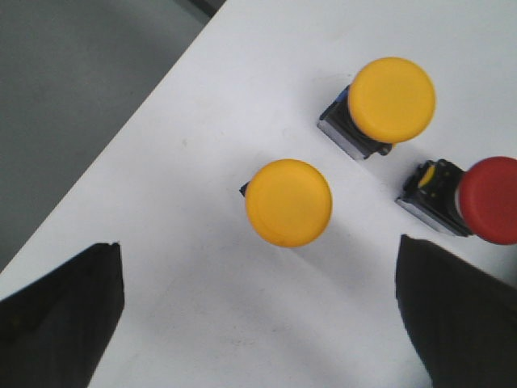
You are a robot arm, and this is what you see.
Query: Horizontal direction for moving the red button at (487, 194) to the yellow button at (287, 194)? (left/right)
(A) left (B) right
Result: (A) left
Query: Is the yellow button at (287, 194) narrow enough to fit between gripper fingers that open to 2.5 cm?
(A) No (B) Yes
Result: (A) No
